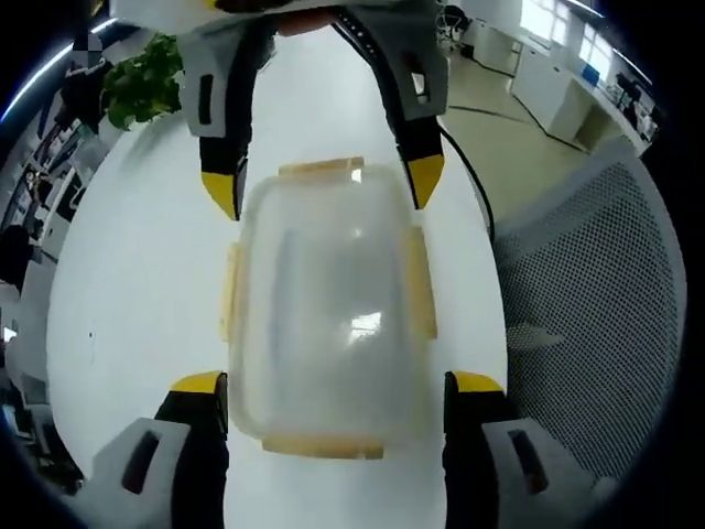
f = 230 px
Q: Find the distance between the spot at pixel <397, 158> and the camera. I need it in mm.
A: about 247 millimetres
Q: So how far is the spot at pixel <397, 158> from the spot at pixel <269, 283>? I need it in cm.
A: about 19.6 centimetres
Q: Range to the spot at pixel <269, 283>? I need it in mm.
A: about 208 millimetres
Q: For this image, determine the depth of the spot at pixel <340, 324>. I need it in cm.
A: about 18.3 centimetres
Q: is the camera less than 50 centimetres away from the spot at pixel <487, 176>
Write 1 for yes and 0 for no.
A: 0
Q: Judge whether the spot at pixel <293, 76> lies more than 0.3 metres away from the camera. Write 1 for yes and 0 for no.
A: 1
